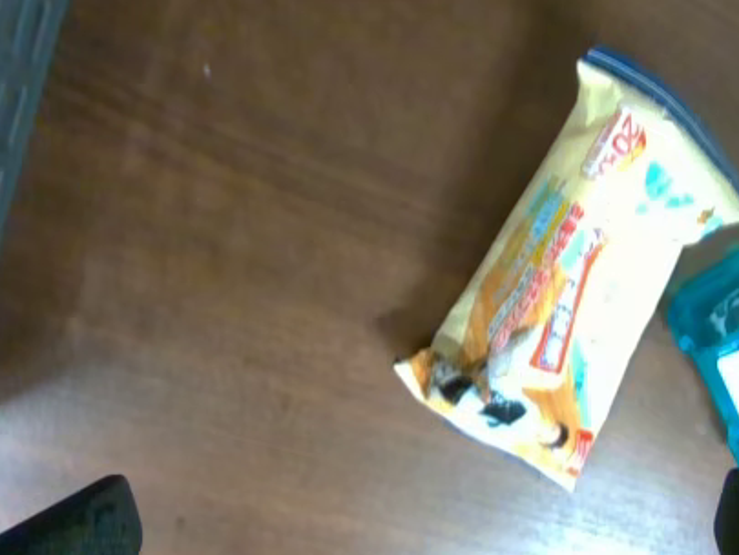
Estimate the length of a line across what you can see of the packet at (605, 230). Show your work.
True size: about 20.1 cm
Endpoints: (469, 436), (686, 109)
Size in pixels = sqrt((686 - 469)^2 + (436 - 109)^2) = 392 px
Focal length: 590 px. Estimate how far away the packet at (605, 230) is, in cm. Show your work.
Depth = focal length * true size / size in pixels = 590 * 20.1 / 392 = 30.3 cm
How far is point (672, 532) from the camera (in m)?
0.393
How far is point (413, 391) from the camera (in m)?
0.326
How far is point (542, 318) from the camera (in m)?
0.294
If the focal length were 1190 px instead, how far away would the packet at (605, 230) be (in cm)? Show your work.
Depth = focal length * true size / size in pixels = 1190 * 20.1 / 392 = 61.0 cm
